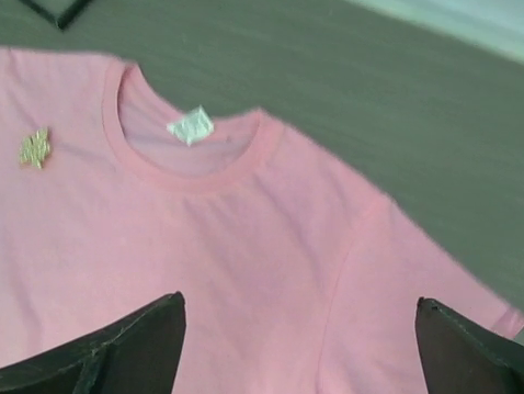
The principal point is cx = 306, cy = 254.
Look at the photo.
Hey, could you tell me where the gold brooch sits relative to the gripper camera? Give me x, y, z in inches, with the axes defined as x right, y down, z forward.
(-10.8, -4.1, 16.9)
